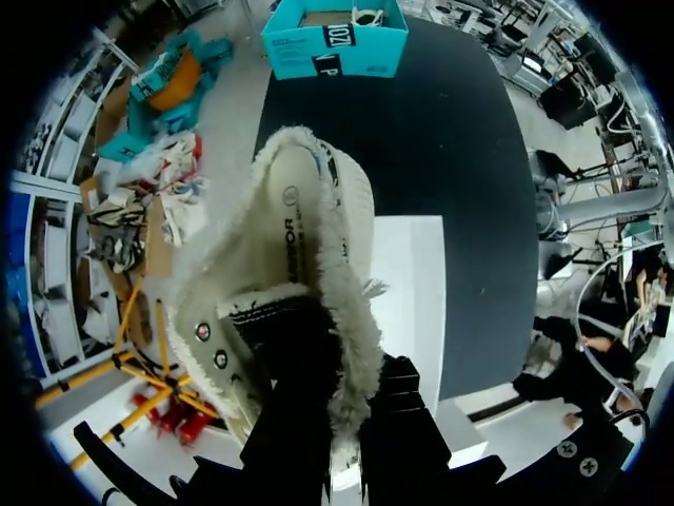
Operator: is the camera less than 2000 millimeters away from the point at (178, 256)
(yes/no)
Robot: Yes
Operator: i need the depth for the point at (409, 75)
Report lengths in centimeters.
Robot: ~39.4 centimeters
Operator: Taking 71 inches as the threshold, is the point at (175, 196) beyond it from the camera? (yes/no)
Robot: No
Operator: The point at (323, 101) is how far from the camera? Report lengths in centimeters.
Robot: ~39.4 centimeters
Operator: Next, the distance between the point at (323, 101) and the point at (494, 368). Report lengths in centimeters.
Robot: ~75.0 centimeters
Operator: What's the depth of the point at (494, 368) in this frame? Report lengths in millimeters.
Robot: ~423 millimeters
